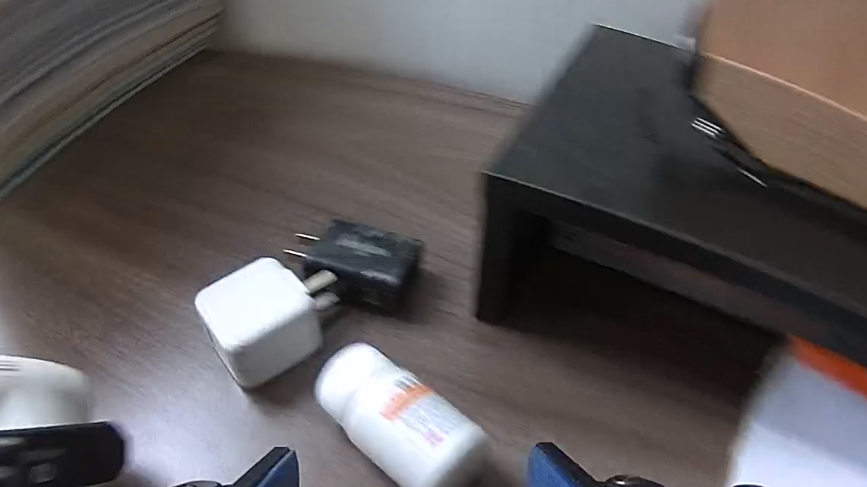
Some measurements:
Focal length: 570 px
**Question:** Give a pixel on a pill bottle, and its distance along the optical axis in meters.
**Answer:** 401,427, 0.18 metres

